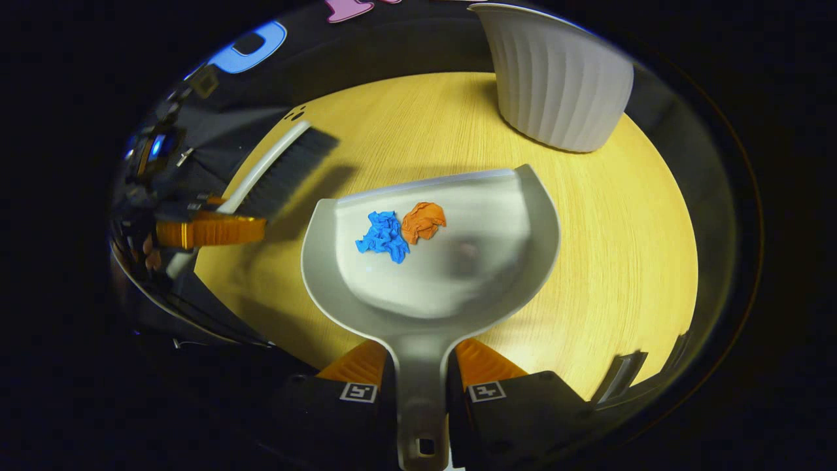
can see the orange scrap = Yes.
dustpan in frame = Yes.
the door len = No door in this image.
blue scrap pixel = 382,237
